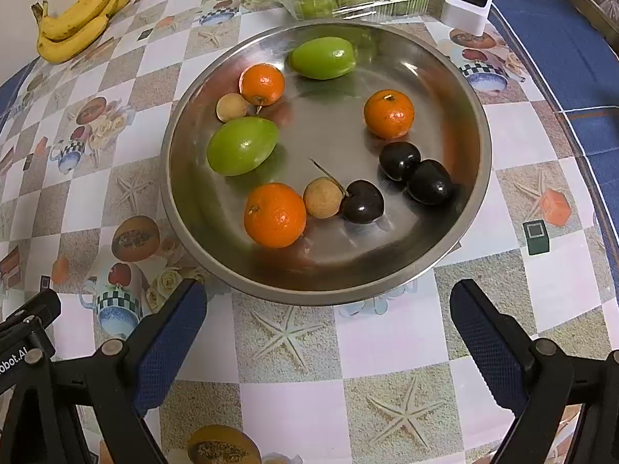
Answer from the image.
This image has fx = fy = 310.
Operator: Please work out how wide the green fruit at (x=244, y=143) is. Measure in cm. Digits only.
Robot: 5
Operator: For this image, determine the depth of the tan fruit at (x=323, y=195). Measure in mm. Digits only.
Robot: 196
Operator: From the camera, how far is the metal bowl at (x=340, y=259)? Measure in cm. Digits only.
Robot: 20
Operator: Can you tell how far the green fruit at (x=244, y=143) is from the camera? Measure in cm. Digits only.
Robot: 21
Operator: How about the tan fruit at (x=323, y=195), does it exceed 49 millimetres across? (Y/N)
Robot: N.
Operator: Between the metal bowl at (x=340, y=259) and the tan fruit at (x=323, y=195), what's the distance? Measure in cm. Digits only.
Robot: 4
